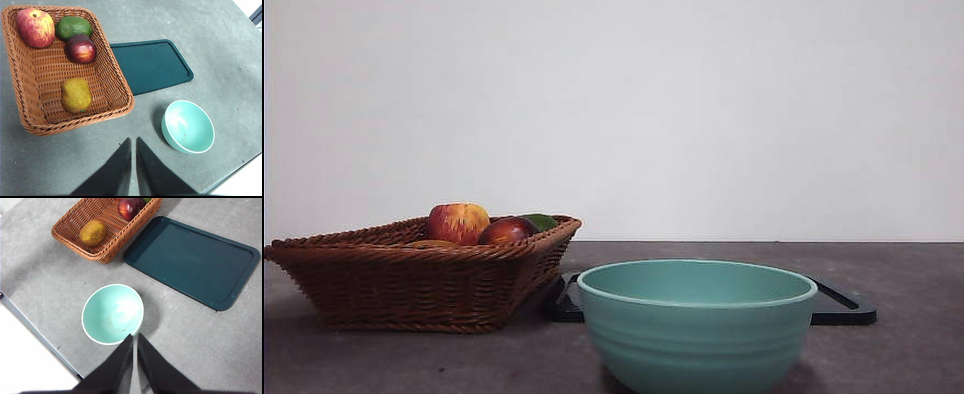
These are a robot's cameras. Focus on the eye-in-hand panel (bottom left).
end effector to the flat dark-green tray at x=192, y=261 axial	12.0 in
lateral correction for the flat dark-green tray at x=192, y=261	right
